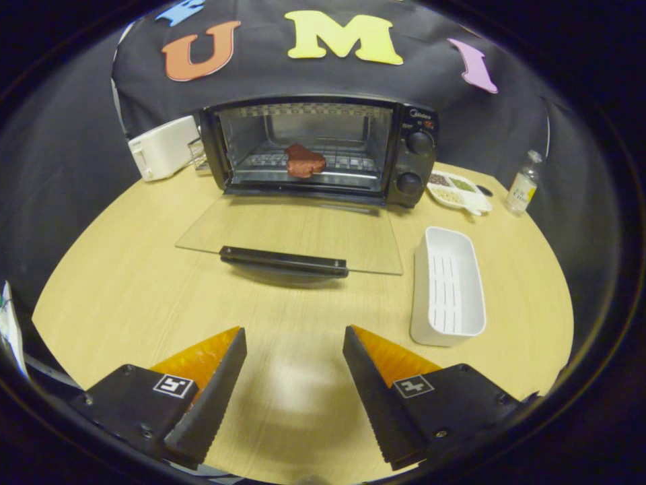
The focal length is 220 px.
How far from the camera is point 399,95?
0.507 meters

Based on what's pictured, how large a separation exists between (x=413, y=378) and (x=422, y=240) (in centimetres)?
21.6

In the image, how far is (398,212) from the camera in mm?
358

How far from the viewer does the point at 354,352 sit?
11.8 centimetres

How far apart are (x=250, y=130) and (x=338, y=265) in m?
0.378

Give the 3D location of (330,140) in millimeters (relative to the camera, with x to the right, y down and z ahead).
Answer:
(24, -291, 485)

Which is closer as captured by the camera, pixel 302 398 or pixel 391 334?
pixel 302 398

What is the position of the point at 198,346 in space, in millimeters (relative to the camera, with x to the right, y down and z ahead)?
(-73, 72, 99)

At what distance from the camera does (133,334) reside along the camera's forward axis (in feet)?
0.502

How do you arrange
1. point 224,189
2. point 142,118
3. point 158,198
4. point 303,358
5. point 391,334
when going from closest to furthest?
point 303,358 → point 391,334 → point 224,189 → point 158,198 → point 142,118

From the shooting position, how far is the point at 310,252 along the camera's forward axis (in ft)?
0.909

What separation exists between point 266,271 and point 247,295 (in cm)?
3.9

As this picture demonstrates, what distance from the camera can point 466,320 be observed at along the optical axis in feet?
0.597

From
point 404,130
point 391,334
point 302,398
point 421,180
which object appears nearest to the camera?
point 302,398

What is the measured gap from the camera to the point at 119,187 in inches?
18.58

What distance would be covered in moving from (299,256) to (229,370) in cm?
14.6

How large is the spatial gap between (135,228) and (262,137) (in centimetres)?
37.3

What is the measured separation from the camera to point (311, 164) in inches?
12.48

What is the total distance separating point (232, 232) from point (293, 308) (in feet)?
0.542

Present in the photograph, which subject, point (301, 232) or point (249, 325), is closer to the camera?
point (249, 325)

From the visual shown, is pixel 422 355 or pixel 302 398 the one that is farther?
pixel 422 355

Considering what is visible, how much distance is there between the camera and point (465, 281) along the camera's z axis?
0.218m

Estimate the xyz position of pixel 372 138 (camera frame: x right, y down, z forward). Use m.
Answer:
(0.111, -0.250, 0.400)
